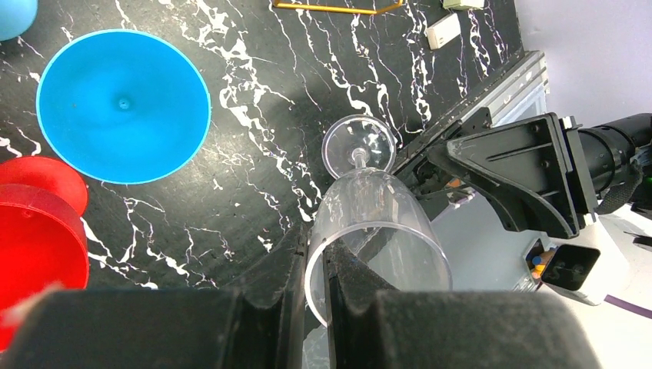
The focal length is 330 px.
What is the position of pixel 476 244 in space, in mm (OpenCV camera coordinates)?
(326, 119, 689)

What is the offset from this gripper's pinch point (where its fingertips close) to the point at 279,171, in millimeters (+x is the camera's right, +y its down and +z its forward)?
(-49, -38, 270)

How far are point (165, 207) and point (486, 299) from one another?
373mm

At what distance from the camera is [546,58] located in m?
0.65

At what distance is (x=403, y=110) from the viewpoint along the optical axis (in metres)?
0.50

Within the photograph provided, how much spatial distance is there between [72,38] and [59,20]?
15 millimetres

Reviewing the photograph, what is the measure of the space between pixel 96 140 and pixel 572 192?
0.37 meters

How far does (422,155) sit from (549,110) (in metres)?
0.39

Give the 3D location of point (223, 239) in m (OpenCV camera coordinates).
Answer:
(-0.117, 0.063, 0.402)

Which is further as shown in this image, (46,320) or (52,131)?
(52,131)

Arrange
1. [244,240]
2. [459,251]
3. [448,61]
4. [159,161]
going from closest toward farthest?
1. [159,161]
2. [244,240]
3. [448,61]
4. [459,251]

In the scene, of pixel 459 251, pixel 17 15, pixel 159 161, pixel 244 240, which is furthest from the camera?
pixel 459 251

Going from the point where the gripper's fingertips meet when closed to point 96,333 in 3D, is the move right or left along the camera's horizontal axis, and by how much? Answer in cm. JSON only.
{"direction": "left", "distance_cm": 1.9}

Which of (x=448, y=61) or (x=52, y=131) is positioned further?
(x=448, y=61)

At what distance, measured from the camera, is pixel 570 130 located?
261 millimetres

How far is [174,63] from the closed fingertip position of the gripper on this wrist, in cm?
13.6

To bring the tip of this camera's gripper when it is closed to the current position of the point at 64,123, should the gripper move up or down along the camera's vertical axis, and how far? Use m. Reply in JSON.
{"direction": "up", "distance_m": 0.057}

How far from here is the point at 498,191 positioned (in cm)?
29.8

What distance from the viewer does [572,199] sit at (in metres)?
0.27

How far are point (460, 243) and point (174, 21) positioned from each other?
60.5 centimetres

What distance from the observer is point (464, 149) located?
0.27 meters

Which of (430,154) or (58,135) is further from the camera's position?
(430,154)

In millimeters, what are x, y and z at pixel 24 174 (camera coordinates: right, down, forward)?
(-256, -11, 285)

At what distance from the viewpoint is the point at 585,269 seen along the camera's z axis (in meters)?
0.27

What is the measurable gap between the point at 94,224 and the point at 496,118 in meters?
0.66

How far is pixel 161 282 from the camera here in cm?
37.5

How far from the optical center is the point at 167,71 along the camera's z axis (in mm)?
217
